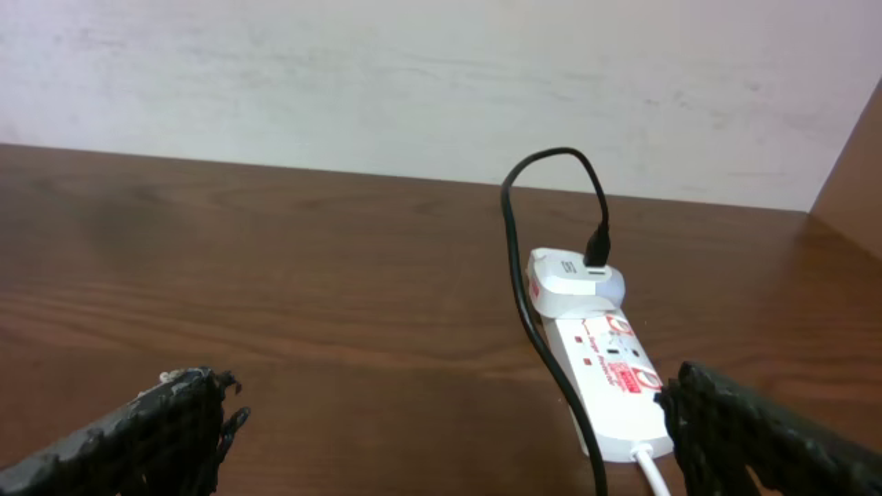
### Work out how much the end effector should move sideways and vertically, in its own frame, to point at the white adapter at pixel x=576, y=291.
right by 10.5 cm and down by 10.2 cm

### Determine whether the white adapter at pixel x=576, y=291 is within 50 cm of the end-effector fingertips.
yes

